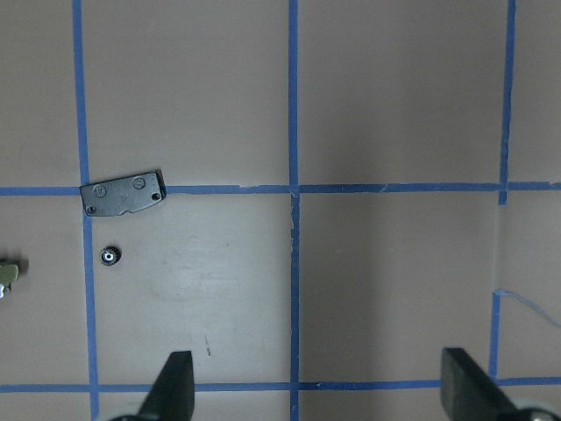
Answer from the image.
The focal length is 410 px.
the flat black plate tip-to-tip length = 9.3 cm
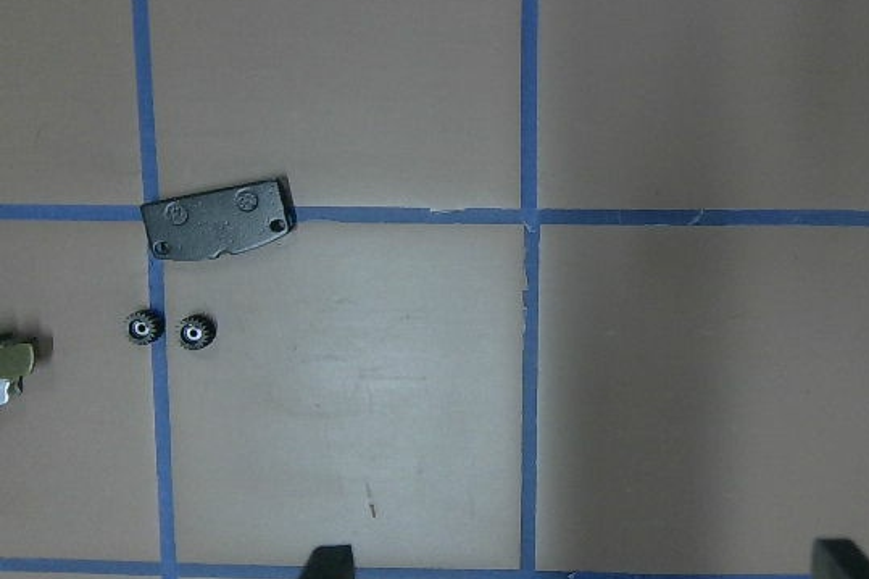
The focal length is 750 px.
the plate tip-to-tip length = 9.3 cm
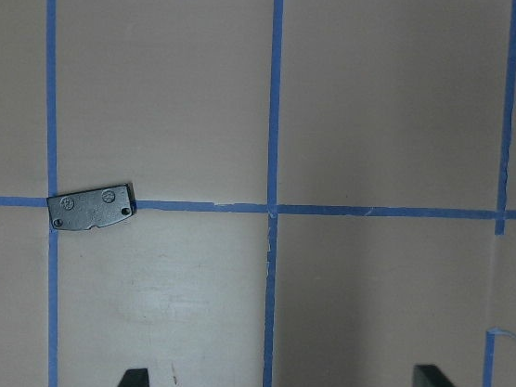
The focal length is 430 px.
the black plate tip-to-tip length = 9.2 cm
